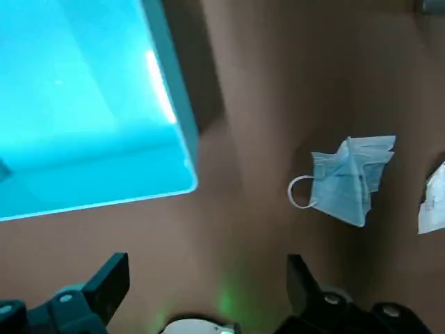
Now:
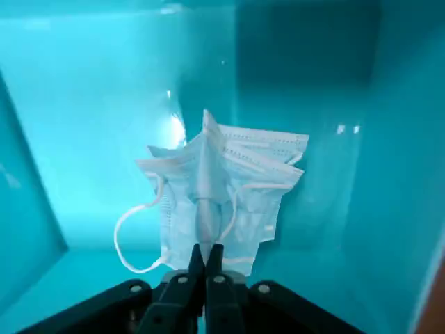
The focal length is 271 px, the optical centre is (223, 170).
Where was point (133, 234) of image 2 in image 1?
[49, 153]
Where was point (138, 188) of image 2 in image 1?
[37, 116]
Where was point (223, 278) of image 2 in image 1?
on the gripper
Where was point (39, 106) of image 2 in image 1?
out of view
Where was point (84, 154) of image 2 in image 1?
out of view
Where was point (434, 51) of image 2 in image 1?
out of view
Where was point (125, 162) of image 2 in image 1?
[20, 97]
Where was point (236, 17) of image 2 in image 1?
out of view
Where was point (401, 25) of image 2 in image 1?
out of view
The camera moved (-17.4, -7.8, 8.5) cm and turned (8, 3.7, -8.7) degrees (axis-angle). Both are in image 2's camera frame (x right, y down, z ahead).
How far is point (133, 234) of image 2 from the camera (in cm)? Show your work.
In image 1: (49, 153)
Lens distortion: small
Corrected for the turn = (49, 153) rotated by (-8, -3.7, 8.7) degrees = (26, 162)
Parallax in x = 26 − 133 = -107 px
Pixels from centre = 26 − 223 = -197 px
Depth = (focal length × move right − pixels from centre × move ahead) / parallax = (271 × (-17.4) − (-197) × 8.5) / (-107) = (-4715.4 − (-1674.5)) / (-107) = -3040.9 / (-107) = 28.4 cm
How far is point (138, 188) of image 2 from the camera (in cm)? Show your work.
In image 1: (37, 116)
Lens distortion: small
Corrected for the turn = (37, 116) rotated by (-8, -3.7, 8.7) degrees = (23, 124)
Parallax in x = 23 − 138 = -115 px
Pixels from centre = 23 − 223 = -200 px
Depth = (focal length × move right − pixels from centre × move ahead) / parallax = (271 × (-17.4) − (-200) × 8.5) / (-115) = (-4715.4 − (-1700)) / (-115) = -3015.4 / (-115) = 26.2 cm
